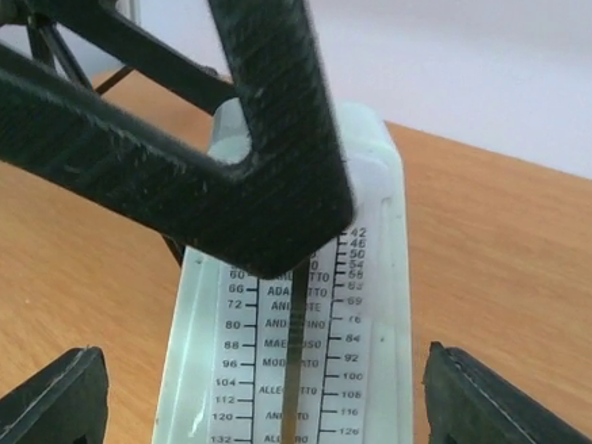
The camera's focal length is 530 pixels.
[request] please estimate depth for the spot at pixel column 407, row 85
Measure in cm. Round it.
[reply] 62 centimeters
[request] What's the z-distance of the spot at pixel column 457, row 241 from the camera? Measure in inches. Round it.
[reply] 17 inches
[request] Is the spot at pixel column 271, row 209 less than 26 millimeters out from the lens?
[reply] no
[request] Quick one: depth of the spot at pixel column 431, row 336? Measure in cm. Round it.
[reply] 35 centimeters
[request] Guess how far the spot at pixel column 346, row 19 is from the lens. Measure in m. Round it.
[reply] 0.63 meters
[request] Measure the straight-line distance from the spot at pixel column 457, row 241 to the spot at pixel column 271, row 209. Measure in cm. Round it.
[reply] 40 centimeters
